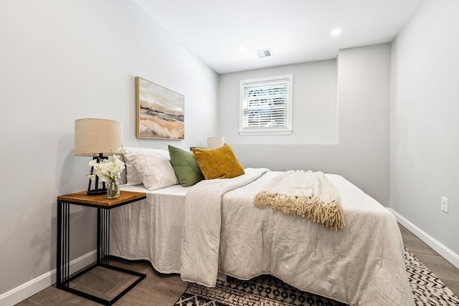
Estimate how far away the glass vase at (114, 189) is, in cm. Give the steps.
Edges: (113, 180), (113, 198)
Physical size ~ 12.3 cm
Size in the image = 198 - 180 = 18 px
Focal length ~ 210 px
Distance from the camera = focal length * physical size / size in the image = 210 * 12.3 / 18 = 143.5 cm
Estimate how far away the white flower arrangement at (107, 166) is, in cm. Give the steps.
Edges: (89, 165), (125, 165)
Physical size ~ 24.5 cm
Size in the image = 125 - 89 = 36 px
Distance from the camera = focal length * physical size / size in the image = 210 * 24.5 / 36 = 142.9 cm
